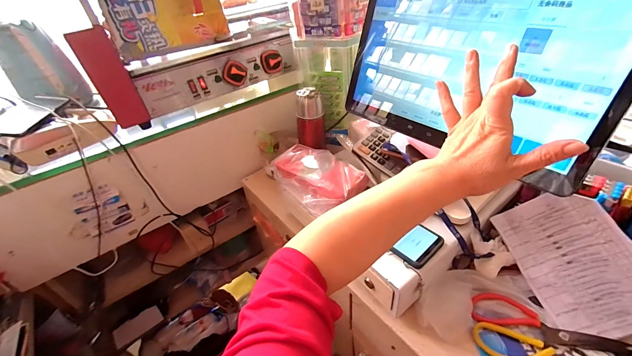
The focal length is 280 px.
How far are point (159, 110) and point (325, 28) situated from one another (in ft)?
1.36

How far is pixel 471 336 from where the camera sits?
0.42 metres

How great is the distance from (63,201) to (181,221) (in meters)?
0.28

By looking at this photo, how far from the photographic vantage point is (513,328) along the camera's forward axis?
0.43m

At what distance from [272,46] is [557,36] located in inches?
24.07

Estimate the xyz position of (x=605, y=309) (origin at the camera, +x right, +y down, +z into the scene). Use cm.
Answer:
(41.8, 18.9, 40.7)

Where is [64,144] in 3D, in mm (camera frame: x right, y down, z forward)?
(-503, -67, 565)

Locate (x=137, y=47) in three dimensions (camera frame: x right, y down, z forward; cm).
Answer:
(-35.9, -26.1, 56.7)

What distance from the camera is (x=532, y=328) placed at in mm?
416

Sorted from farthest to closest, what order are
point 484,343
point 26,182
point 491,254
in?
point 26,182
point 491,254
point 484,343

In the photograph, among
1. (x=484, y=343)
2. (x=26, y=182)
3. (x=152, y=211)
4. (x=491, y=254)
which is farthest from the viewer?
(x=152, y=211)

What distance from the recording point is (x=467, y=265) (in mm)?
510

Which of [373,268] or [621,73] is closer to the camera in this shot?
[621,73]

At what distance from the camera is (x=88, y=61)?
1.807ft

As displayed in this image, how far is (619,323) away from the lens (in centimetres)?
39.5

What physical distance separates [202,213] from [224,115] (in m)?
0.34

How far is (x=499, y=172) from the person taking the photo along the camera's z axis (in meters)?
0.29

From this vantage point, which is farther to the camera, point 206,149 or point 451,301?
point 206,149

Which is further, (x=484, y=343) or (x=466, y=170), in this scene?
(x=484, y=343)

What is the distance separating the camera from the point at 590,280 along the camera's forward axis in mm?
416

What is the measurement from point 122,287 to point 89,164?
1.407 feet

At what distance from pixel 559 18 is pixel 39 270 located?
1.02m

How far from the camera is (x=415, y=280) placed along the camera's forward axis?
0.41m
